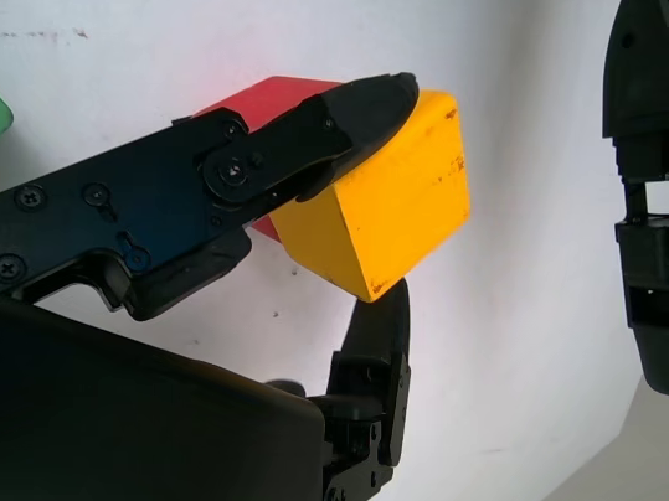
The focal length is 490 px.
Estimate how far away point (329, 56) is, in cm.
22.4
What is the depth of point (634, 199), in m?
0.24
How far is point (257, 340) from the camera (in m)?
0.27
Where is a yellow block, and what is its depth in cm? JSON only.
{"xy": [390, 203], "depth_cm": 13.5}
